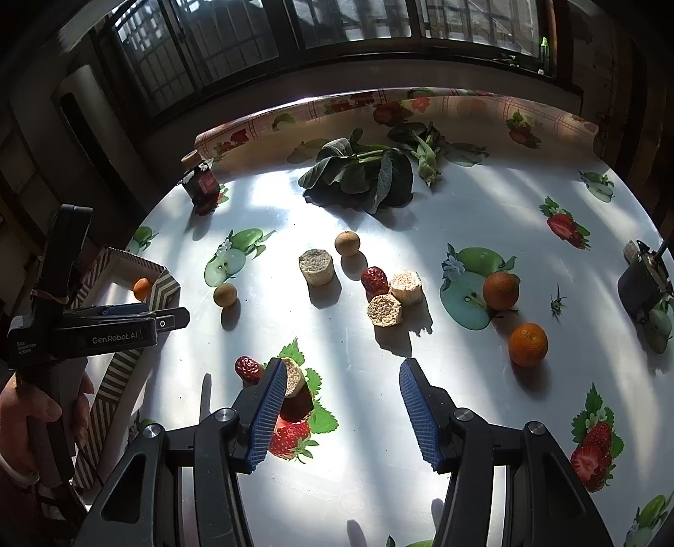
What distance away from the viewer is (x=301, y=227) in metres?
0.29

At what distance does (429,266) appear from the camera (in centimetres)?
22.6

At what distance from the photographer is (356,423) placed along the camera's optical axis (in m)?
0.17

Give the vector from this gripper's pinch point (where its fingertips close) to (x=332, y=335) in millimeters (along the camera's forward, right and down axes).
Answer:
(79, -7, -7)

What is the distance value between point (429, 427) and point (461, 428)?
11mm

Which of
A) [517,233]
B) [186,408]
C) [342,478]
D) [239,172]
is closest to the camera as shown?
[342,478]

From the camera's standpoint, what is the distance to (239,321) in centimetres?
23.5

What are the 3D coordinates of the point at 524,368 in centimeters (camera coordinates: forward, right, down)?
(15.9, 14.4, 5.4)

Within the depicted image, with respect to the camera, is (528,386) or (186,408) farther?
(186,408)

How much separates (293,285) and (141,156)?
2.09 metres

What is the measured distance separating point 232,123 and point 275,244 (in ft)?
1.13

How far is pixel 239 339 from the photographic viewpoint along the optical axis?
22.5cm

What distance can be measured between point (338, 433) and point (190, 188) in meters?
0.43

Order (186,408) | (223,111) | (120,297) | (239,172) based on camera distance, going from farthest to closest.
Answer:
(223,111), (239,172), (120,297), (186,408)

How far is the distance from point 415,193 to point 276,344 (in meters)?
0.23

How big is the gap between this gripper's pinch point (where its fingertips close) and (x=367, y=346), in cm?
7.2

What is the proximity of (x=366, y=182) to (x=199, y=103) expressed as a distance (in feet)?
4.85

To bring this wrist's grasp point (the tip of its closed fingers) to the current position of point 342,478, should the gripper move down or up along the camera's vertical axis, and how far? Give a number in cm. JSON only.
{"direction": "down", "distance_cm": 8.7}

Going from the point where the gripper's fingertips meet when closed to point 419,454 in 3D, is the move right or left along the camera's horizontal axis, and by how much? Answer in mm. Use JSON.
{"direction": "right", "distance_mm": 53}

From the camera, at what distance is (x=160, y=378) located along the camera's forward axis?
218 mm

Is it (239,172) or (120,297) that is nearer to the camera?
(120,297)

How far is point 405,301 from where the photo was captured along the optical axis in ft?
0.66

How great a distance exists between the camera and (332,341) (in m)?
0.21

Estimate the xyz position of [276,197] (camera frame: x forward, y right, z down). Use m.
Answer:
(0.339, -0.089, -0.144)

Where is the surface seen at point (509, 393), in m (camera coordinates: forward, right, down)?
(0.153, 0.126, 0.070)

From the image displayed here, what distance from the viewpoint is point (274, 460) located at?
162mm

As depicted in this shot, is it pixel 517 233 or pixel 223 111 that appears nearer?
pixel 517 233
